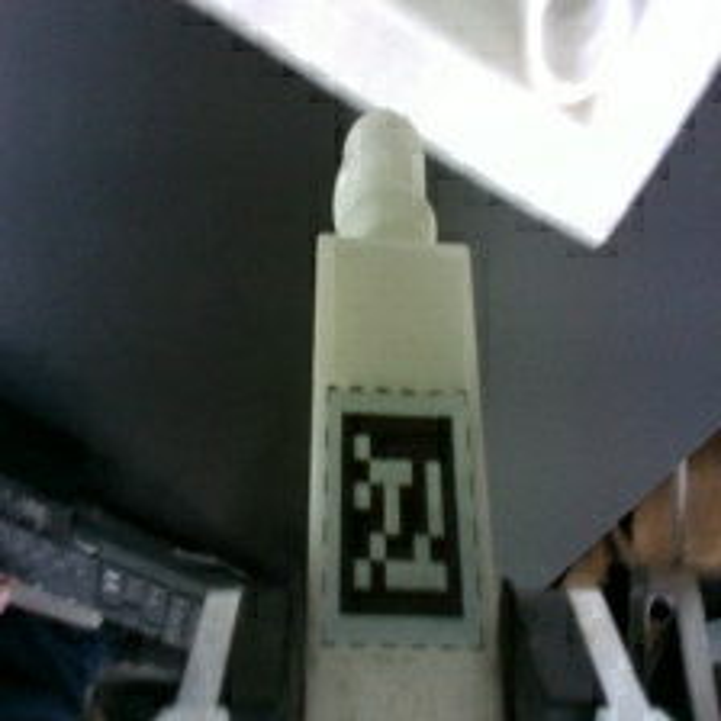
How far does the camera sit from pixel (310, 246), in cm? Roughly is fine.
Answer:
27 cm
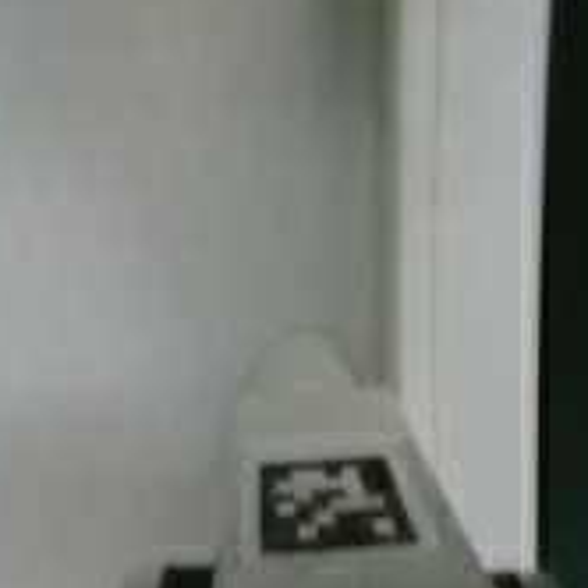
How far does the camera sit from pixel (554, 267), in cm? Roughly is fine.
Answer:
14 cm
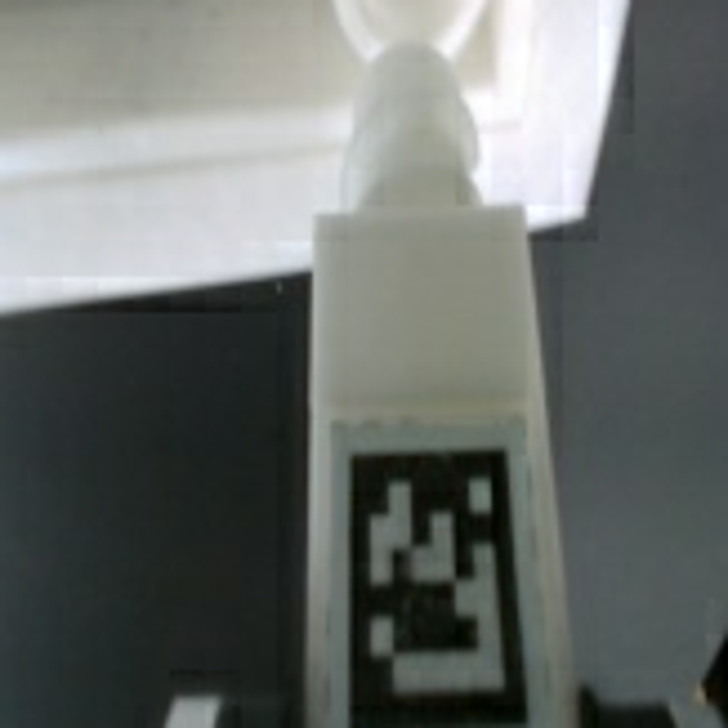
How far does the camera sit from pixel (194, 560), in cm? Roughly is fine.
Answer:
28 cm
